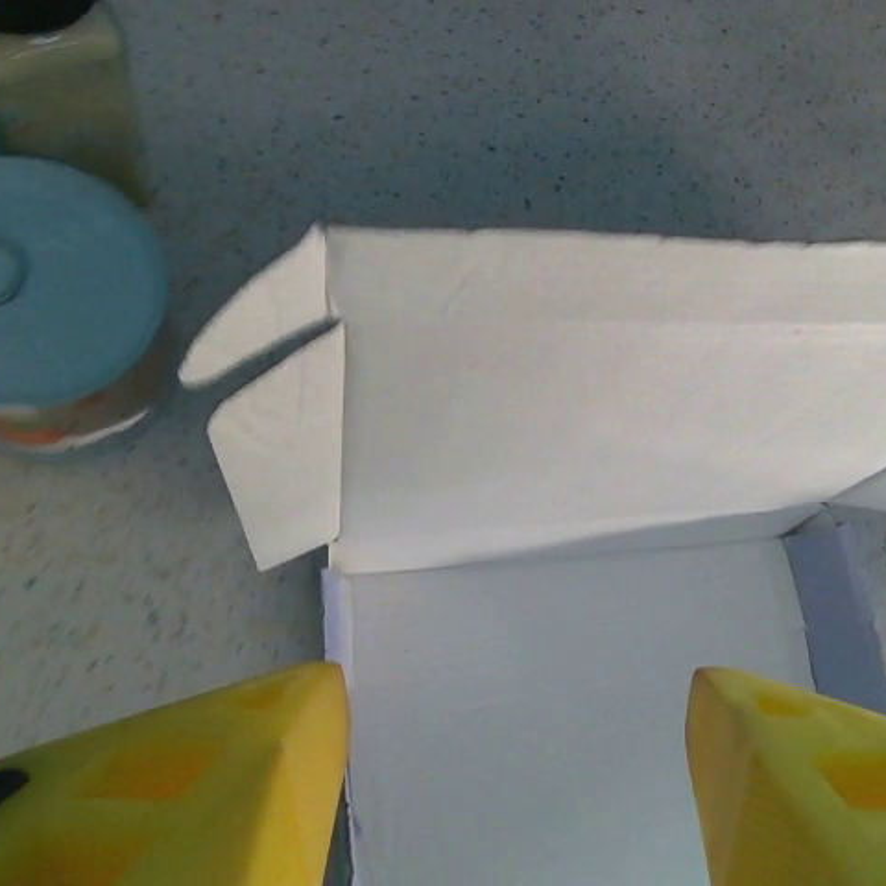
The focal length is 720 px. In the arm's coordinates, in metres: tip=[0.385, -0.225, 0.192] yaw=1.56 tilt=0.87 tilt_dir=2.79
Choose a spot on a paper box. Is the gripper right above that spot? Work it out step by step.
Paper box: at (550, 443)
Where the gripper would land: (335, 694)
Error right in the picture ≈ 0.035 m
Error up in the picture ≈ 0.062 m
Picture right, in the arm's axes = (cos(yaw), sin(yaw)) = (cos(1.56), sin(1.56)) = (0.011, 1.000)
Picture up, in the arm's axes = (-sin(yaw), cos(yaw)) = (-1.000, 0.011)
Move = error right × picture right + error up × picture up = 0.035 × (0.011, 1.000) + 0.062 × (-1.000, 0.011) = (-0.062, 0.036) m
Goal = tip + move = (0.385, -0.225) + (-0.062, 0.036) = (0.323, -0.189) m
Distance to move = √((-0.062)² + 0.036²) = 0.072 m
Lined up (within 0.02 m)? 0.072 ≥ 0.02, so no
